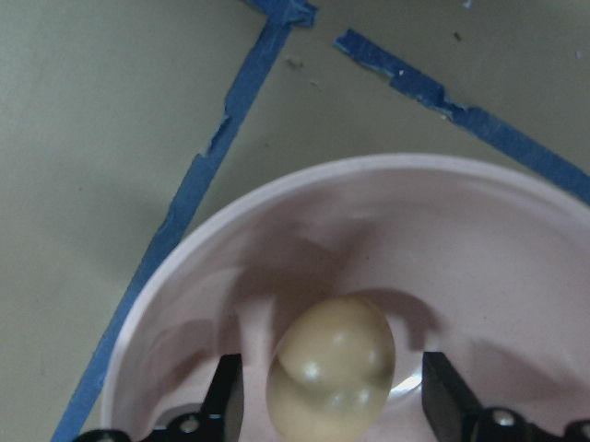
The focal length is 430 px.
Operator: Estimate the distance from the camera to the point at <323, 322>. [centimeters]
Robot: 14.5 cm
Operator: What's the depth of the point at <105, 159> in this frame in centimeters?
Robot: 16.7 cm
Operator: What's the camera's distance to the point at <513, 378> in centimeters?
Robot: 15.6 cm
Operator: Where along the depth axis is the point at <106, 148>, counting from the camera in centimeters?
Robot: 16.6 cm
